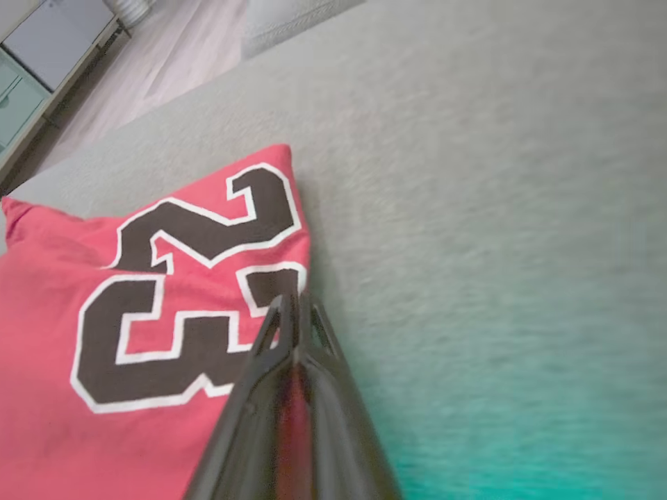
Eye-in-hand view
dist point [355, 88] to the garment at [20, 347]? 19.1 cm.
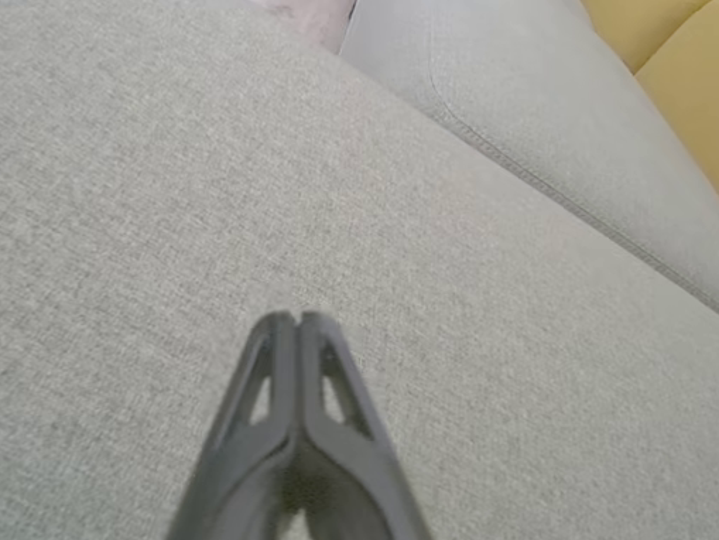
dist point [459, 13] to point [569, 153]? 28.9 cm.
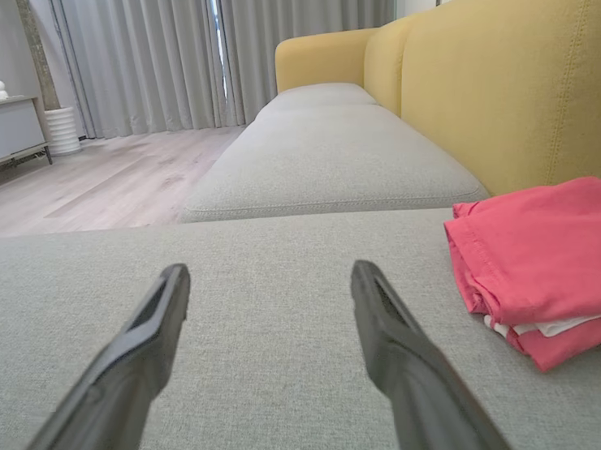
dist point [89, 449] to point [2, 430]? 22.9 cm.
